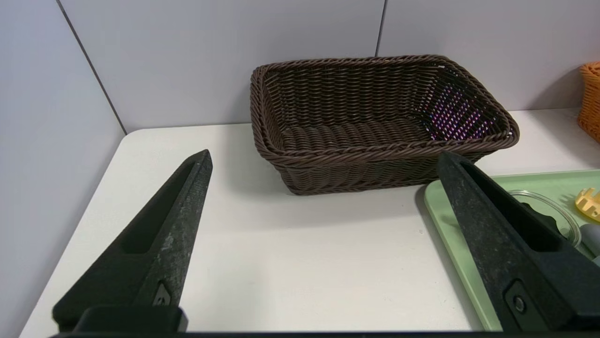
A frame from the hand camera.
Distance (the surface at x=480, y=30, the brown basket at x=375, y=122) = 193 millimeters.
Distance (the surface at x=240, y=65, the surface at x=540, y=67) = 471 millimeters.
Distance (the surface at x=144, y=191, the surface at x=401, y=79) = 406 millimeters.
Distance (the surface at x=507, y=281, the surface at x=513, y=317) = 9 millimeters.
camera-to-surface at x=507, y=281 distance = 78 millimeters.
